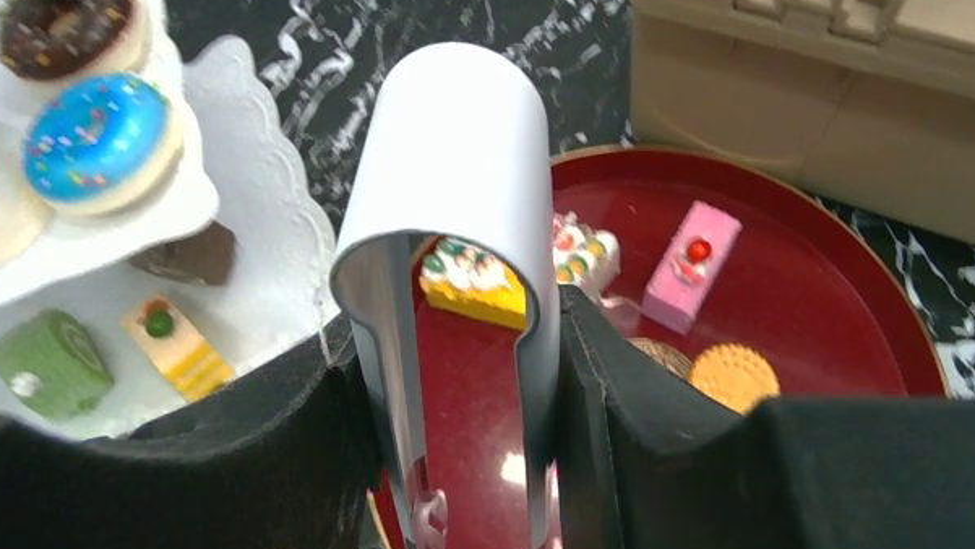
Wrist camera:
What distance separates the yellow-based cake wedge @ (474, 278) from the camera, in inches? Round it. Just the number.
15

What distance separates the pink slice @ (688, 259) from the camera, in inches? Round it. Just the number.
15

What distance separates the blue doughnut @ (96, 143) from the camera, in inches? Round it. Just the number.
12

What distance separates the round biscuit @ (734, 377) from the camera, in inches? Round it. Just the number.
15

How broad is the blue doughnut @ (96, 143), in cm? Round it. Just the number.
7

